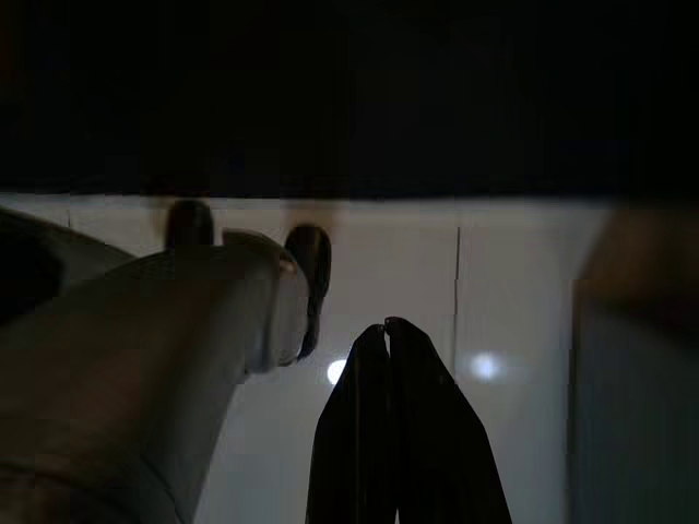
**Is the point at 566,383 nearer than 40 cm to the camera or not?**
No.

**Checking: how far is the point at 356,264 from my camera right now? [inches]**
About 24.5 in.

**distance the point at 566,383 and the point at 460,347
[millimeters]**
About 158 mm.

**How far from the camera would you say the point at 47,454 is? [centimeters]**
About 10.8 cm.

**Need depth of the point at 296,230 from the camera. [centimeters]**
About 61.1 cm.

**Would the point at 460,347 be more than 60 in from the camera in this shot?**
No.

